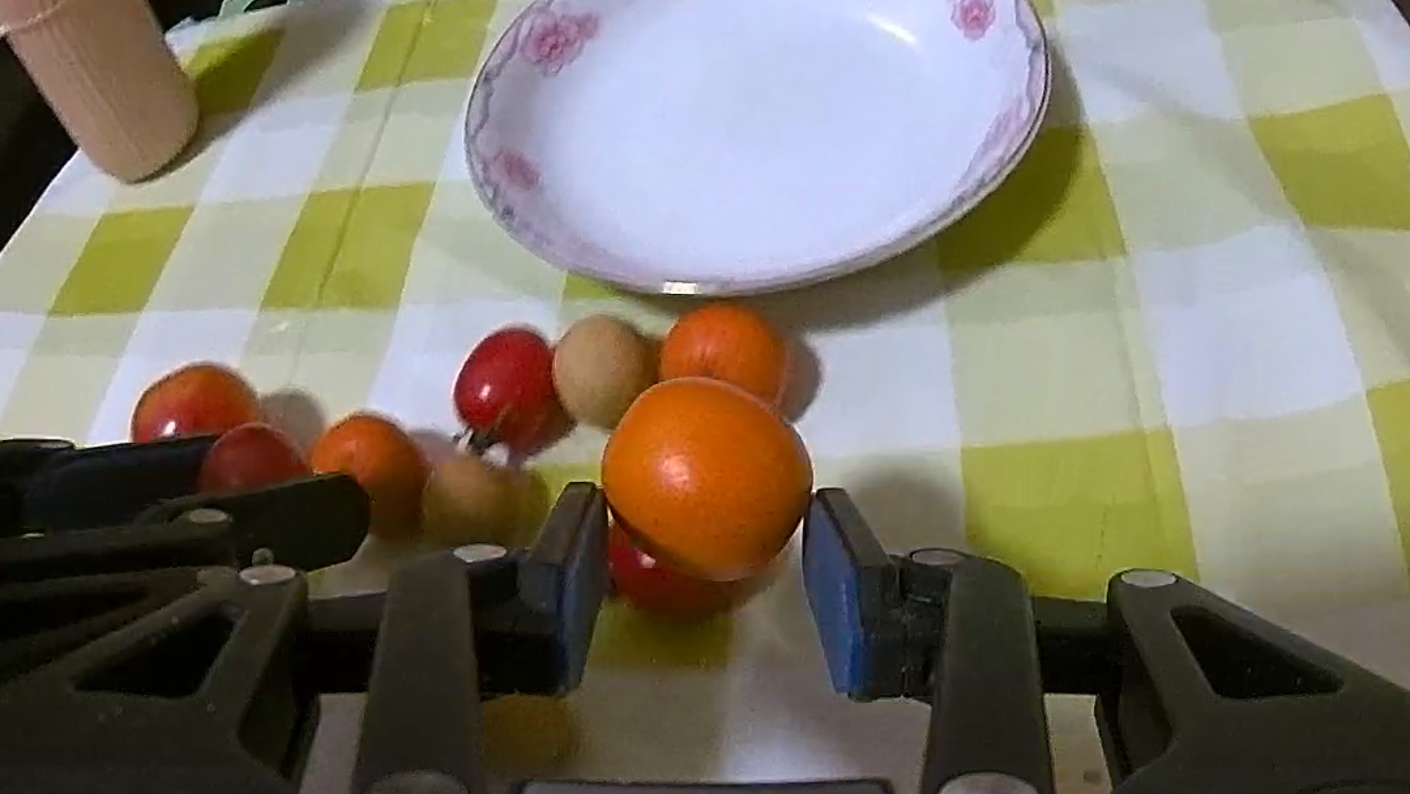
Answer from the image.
Is the width of the small red tomato seen at (x=507, y=400) greater than 1 centimetre? Write 1 for yes and 0 for no.

1

Is the orange fruit seen at (x=709, y=482) wider than what fits between fingers that open to 2 centimetres? Write 1 for yes and 0 for no.

1

right or left: where does the small red tomato seen at (x=507, y=400) have to go to get to the red cherry tomato seen at (x=252, y=452)?

Left.

camera-relative depth of the small red tomato seen at (x=507, y=400) versus the orange fruit seen at (x=709, y=482): farther or closer?

Farther.

